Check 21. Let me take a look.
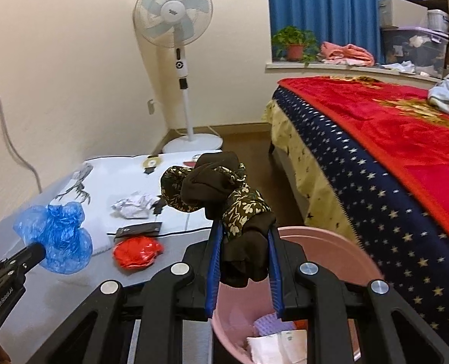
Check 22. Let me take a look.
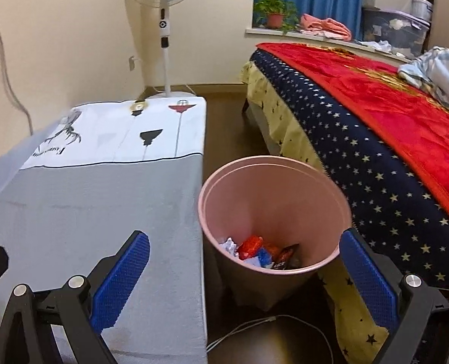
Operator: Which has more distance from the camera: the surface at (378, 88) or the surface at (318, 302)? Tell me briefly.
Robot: The surface at (318, 302) is the farther one.
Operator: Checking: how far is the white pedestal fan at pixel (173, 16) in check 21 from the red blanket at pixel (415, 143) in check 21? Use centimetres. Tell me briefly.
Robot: Approximately 121.3 centimeters.
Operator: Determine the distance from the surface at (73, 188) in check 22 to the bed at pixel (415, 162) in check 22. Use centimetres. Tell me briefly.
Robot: Approximately 55.3 centimeters.
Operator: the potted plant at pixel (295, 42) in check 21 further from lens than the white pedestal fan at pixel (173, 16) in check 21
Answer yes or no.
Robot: yes
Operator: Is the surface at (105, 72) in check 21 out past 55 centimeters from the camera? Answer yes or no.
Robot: yes
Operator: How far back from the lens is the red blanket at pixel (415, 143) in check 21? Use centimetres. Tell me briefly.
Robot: 30.0 centimeters, roughly.
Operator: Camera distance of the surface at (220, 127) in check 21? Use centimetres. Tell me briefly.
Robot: Approximately 168.2 centimeters.
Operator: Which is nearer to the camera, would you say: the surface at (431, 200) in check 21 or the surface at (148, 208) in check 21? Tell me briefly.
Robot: The surface at (431, 200) in check 21 is in front.
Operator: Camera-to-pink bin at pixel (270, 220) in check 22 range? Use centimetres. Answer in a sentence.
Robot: The pink bin at pixel (270, 220) in check 22 sits about 53.4 centimeters away.
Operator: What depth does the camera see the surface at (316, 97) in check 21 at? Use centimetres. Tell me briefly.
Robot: The depth is 64.3 centimeters.
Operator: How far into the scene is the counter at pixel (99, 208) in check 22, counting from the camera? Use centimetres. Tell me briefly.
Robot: It's about 34.5 centimeters away.
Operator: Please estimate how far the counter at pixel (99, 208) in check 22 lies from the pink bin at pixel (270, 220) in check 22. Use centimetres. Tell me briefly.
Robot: approx 36.7 centimeters
